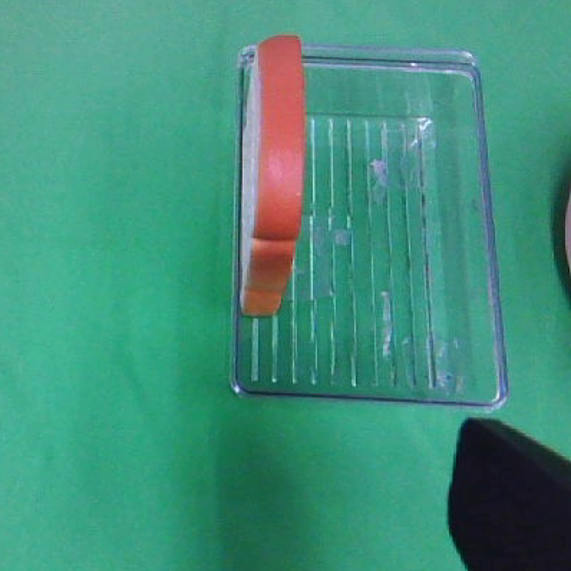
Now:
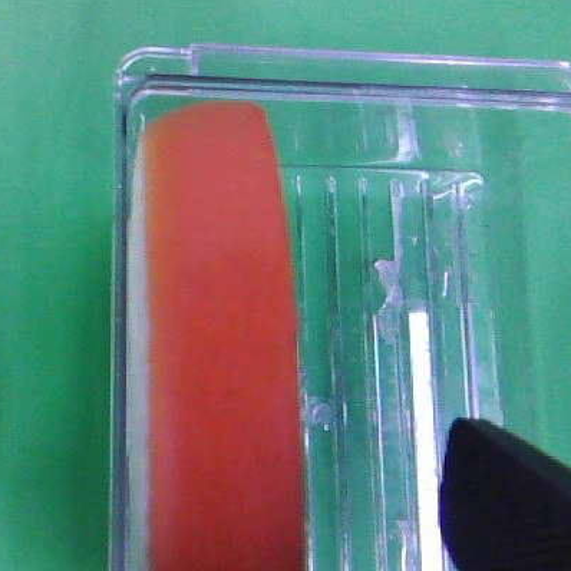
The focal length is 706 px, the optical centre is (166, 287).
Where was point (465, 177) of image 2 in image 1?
[423, 120]
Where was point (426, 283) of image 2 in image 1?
[400, 175]
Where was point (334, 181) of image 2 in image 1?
[350, 121]
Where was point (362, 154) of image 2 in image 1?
[365, 106]
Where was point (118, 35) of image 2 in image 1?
[234, 49]
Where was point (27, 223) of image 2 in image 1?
[186, 139]
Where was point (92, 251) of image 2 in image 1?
[219, 154]
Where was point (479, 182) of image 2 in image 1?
[431, 123]
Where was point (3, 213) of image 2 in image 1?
[174, 134]
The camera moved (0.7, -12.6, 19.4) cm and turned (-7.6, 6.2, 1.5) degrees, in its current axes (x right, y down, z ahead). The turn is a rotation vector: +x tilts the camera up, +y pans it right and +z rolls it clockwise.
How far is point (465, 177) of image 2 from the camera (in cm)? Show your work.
Same point in image 1: (423, 120)
Lens distortion: small
With the camera's turn undone = (423, 120) rotated by (7.6, -6.2, -1.5) degrees = (342, 19)
Parallax in y = 19 - 177 = -158 px
Pixels from centre = 19 - 287 = -268 px
Depth = (focal length * move down - pixels from centre * move ahead) / parallax = (706 * (-12.6) - (-268) * 19.4) / (-158) = (-8895.6 - (-5199.2)) / (-158) = -3696.4 / (-158) = 23.4 cm
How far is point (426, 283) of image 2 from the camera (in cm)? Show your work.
Same point in image 1: (400, 175)
Lens distortion: small
With the camera's turn undone = (400, 175) rotated by (7.6, -6.2, -1.5) degrees = (319, 76)
Parallax in y = 76 - 283 = -207 px
Pixels from centre = 76 - 287 = -211 px
Depth = (focal length * move down - pixels from centre * move ahead) / parallax = (706 * (-12.6) - (-211) * 19.4) / (-207) = (-8895.6 - (-4093.4)) / (-207) = -4802.2 / (-207) = 23.2 cm
